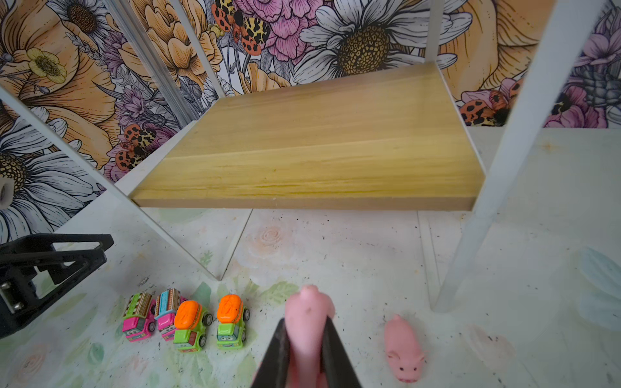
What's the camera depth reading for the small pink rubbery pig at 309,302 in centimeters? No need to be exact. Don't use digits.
Nine centimetres.
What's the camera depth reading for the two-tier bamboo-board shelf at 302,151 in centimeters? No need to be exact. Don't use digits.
Nineteen centimetres.
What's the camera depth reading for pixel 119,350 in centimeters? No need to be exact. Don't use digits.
Twenty-nine centimetres.
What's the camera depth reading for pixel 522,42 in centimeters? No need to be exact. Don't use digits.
Thirty-three centimetres.
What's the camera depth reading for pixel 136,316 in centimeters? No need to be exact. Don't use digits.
Twenty-eight centimetres.
